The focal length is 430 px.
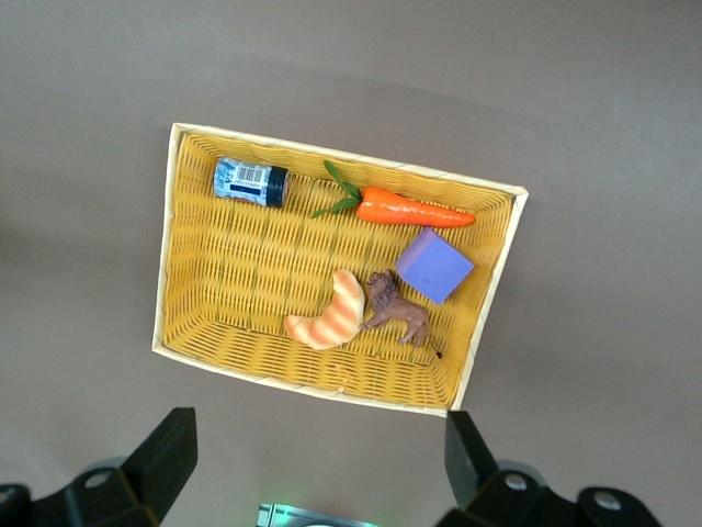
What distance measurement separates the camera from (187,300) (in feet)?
1.792

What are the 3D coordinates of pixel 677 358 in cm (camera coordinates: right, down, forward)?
(43.3, 12.5, 56.3)

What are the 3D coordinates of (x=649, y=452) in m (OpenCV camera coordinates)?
(0.422, 0.267, 0.599)

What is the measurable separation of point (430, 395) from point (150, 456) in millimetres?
466

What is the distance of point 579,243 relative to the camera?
1.743 ft

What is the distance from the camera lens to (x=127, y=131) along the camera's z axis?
0.517 m

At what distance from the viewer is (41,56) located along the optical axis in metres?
0.499

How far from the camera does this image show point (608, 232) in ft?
1.728

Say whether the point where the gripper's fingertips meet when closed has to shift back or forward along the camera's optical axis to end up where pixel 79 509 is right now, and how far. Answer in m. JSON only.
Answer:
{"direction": "back", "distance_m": 0.069}

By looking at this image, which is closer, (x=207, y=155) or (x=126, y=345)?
(x=207, y=155)

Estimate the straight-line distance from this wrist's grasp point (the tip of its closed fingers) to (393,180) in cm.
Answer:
35.6

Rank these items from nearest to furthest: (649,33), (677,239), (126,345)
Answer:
(649,33)
(677,239)
(126,345)

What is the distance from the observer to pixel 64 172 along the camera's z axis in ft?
1.748

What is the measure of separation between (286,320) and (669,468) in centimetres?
58.5

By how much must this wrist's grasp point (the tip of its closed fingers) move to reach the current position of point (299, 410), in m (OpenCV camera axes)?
(-0.066, 0.147, 0.442)

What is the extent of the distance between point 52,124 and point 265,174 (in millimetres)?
286

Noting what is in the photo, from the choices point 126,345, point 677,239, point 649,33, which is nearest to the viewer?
point 649,33

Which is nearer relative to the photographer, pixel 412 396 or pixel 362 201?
pixel 362 201

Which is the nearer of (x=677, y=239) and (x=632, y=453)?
(x=677, y=239)

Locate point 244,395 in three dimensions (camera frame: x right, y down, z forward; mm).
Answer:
(-156, 186, 604)

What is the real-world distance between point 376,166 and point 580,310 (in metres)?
0.333

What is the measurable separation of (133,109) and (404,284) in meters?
0.396

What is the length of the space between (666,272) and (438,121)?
0.351m

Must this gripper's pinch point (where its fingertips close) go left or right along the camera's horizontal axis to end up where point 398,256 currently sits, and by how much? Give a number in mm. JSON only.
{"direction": "right", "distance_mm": 68}

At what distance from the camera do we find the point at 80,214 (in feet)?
1.790

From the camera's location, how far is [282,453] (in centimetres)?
62.6

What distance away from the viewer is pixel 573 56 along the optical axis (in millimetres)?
479
